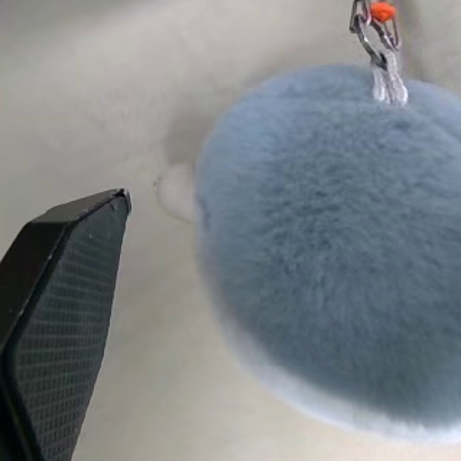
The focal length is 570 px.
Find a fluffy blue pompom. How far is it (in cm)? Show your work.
Location: (376, 246)
Endpoints: (365, 69), (388, 433)
Apparent size = sqrt((388 - 365)^2 + (433 - 69)^2) = 365 px
True size ≈ 6.2 cm
Distance from the camera = focal length * true size / apparent size = 570 * 6.2 / 365 = 9.7 cm
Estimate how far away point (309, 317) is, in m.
0.091
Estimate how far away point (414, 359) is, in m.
0.088
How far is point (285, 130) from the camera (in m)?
0.103
